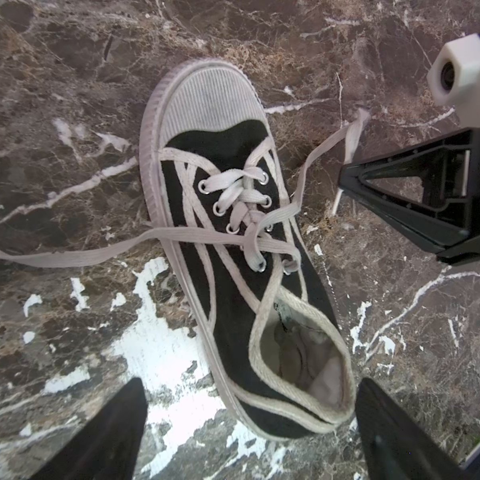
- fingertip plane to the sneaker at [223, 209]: 9.4 centimeters
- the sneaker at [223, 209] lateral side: Left
